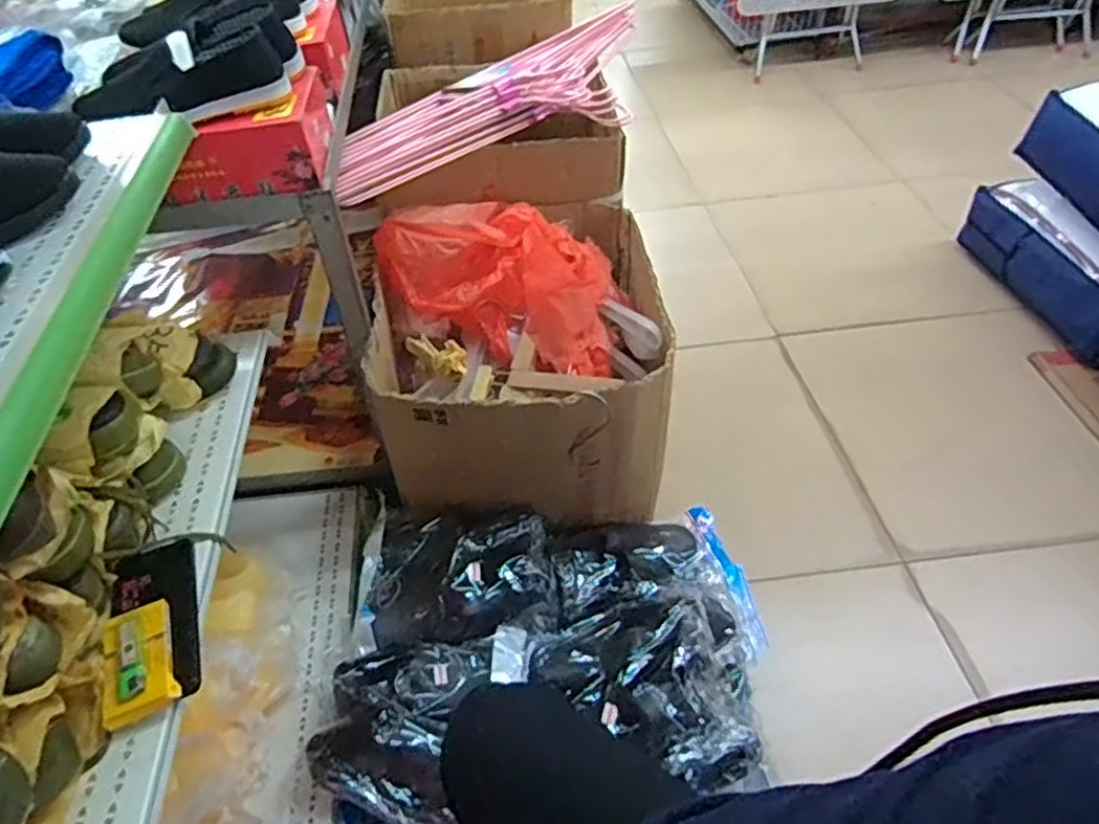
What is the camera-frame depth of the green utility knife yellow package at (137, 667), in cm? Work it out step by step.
Edge pixels: (139, 607), (138, 724)
True size across the line of sight ≈ 10.5 cm
Size in pixels = √((139 - 138)² + (724 - 607)²) = 117 px
Focal length ≈ 700 px
Depth = focal length × true size / size in pixels = 700 × 10.5 / 117 = 62.8 cm
